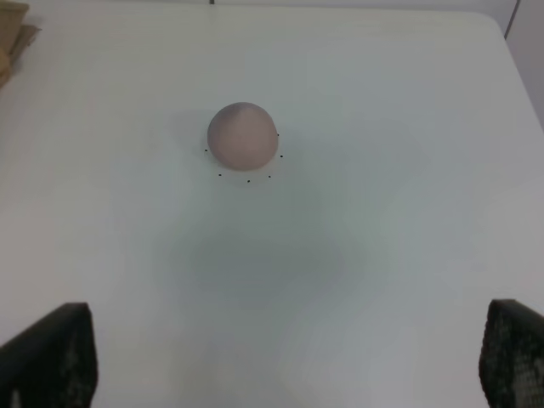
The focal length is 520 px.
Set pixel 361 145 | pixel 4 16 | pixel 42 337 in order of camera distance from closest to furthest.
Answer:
pixel 42 337 < pixel 361 145 < pixel 4 16

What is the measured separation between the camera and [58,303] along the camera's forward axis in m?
0.403

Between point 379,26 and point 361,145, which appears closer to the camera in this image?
point 361,145

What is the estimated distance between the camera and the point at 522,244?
45.8 centimetres

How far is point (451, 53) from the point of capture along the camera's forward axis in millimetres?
642

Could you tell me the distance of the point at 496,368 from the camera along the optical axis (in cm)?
12.5

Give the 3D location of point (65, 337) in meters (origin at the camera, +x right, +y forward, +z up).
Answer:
(-0.044, 0.111, -0.028)

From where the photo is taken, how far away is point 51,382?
0.344ft

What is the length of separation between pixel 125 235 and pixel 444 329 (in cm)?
27.2

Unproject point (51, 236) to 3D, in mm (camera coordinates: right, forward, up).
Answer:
(-188, 442, -27)

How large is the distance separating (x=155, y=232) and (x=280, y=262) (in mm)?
112

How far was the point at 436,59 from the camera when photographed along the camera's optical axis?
631 mm

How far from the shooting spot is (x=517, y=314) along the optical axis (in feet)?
0.379

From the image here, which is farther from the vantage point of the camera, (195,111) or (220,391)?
(195,111)

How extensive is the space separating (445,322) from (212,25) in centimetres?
45.9

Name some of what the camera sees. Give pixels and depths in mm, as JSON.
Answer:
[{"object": "peach", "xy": [244, 135], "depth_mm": 471}]

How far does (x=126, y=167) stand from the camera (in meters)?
0.497

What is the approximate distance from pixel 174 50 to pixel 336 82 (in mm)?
196
